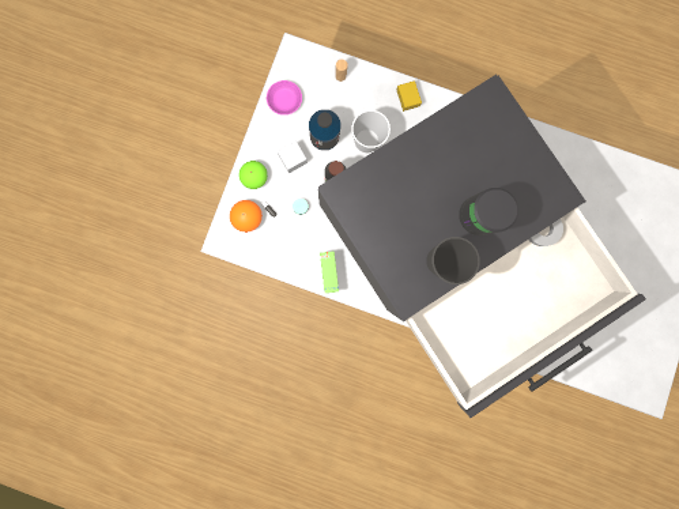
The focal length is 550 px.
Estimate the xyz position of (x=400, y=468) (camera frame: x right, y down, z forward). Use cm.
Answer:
(20.5, 71.8, 193.6)

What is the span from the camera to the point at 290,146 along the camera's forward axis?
4.005ft

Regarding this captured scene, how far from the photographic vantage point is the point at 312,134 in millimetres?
1167

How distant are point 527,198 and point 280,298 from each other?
3.610 ft

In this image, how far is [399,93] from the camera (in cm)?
125.7

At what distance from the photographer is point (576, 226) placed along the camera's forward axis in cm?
107.8

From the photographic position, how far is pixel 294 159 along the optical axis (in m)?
1.221

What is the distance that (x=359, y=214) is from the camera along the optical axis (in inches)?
39.74

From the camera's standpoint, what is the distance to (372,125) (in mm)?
1244

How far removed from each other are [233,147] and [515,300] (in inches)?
47.56

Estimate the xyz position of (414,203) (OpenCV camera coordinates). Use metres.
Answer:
(0.137, -0.095, 1.013)

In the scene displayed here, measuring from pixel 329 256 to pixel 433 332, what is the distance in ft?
0.896

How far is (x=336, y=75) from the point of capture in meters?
1.248

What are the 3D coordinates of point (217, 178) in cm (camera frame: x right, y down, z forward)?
(-43.8, -27.1, 193.7)

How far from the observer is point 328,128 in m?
1.145
